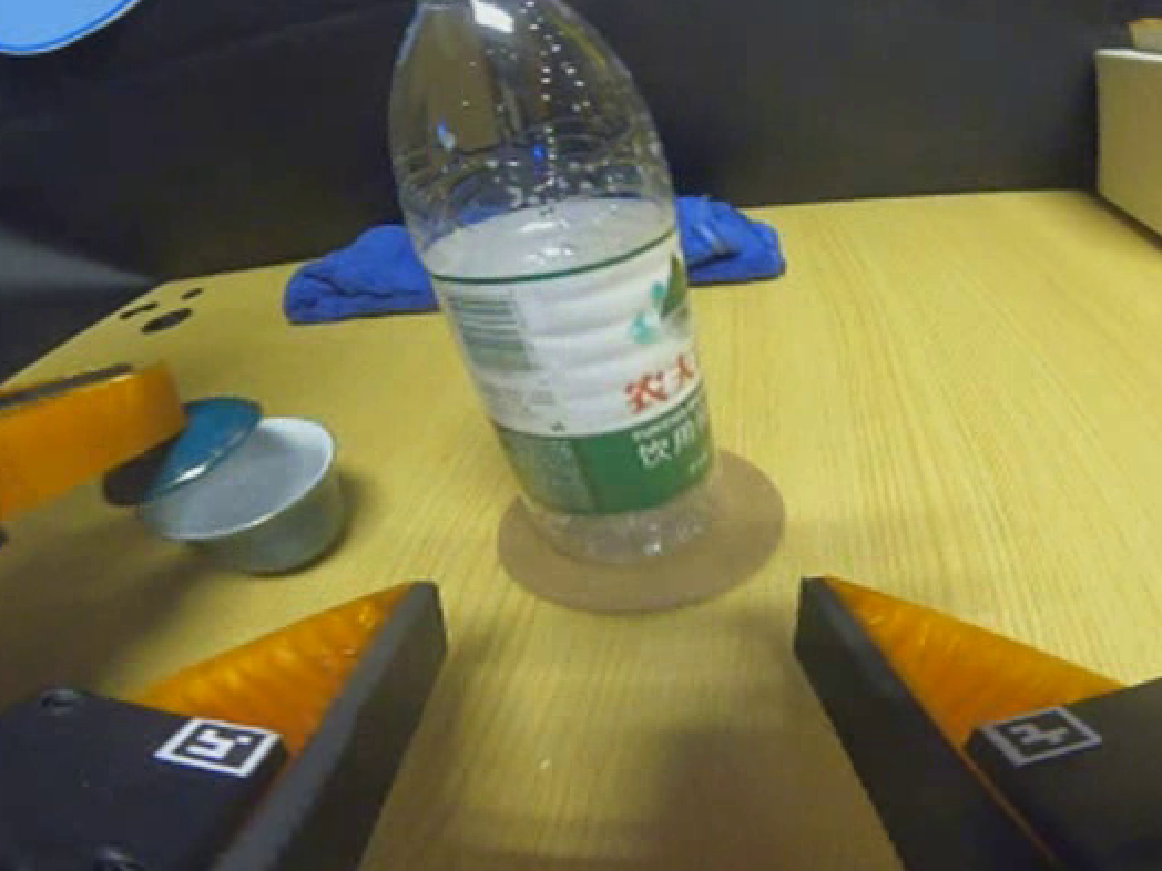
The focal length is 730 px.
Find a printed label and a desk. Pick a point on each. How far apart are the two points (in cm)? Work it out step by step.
Printed label: pixel (602, 382), depth ≈ 19.2 cm
Desk: pixel (1138, 482), depth ≈ 22.4 cm
Gap across the image ≈ 21.6 cm
Depth gap = 22.4 - 19.2 = 3.2 cm
Distance = √(gap across the image² + depth gap²) = √(21.6² + 3.2²) = 21.8 cm
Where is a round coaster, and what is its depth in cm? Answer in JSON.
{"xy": [637, 588], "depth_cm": 23.5}
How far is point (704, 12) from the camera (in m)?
0.511
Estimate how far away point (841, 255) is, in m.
0.473
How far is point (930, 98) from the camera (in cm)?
53.2
